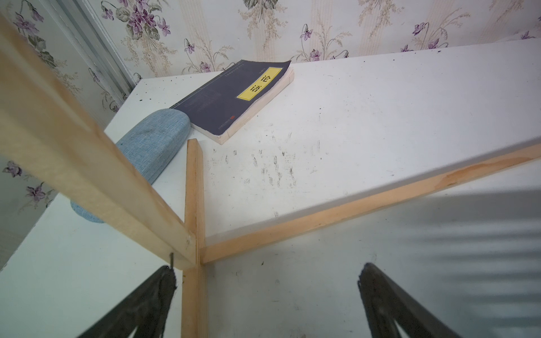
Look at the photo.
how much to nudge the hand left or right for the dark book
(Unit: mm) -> left 60 millimeters
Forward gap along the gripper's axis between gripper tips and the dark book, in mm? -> 257 millimeters
